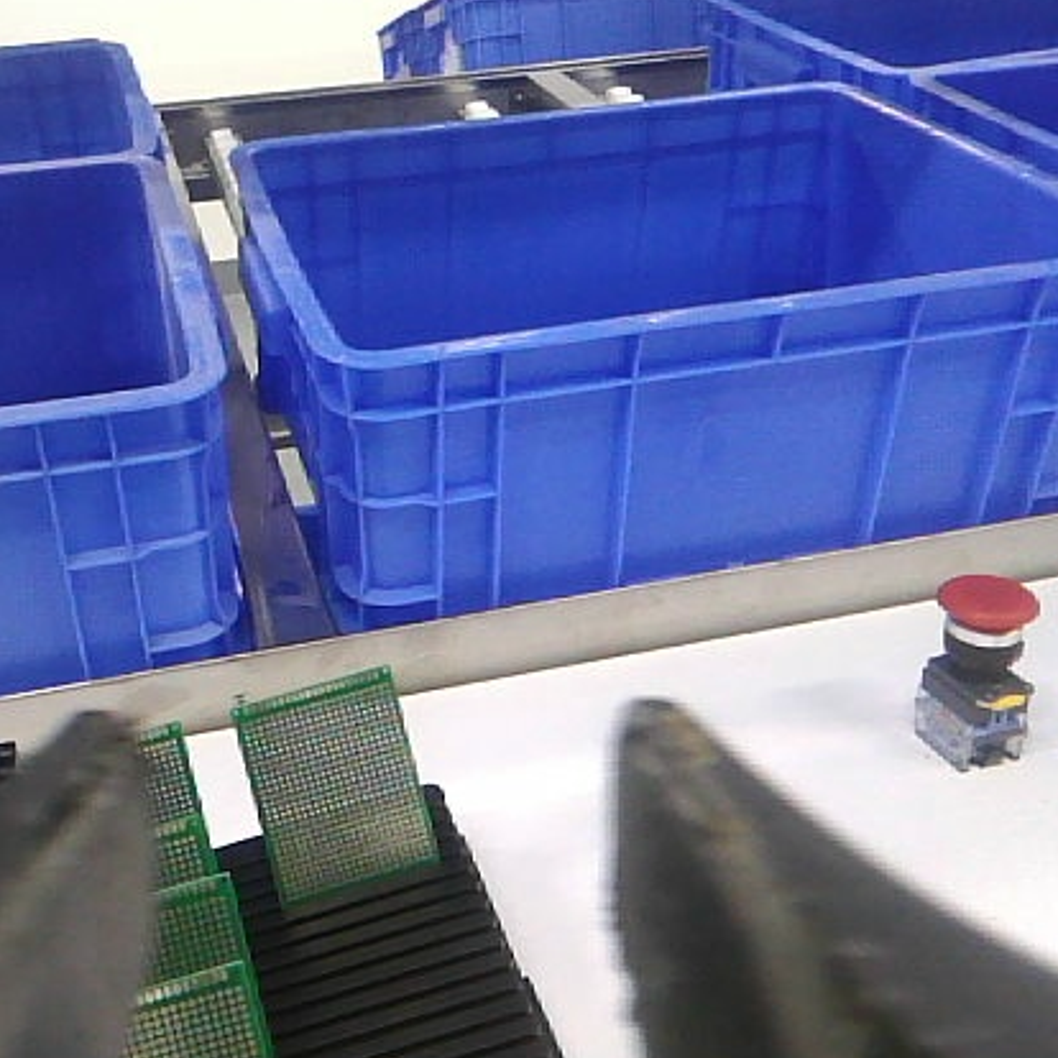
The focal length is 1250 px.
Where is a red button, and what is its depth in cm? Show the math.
Position in the image: (985, 604)
Opposite edges: (941, 604), (1038, 604)
Size in the image = 1038 - 941 = 97 px
Physical size ≈ 3.8 cm
Depth = focal length · physical size / size in the image = 1250 · 3.8 / 97 = 49.0 cm
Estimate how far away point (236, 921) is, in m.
0.366
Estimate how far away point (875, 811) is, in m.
0.514
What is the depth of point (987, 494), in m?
0.658
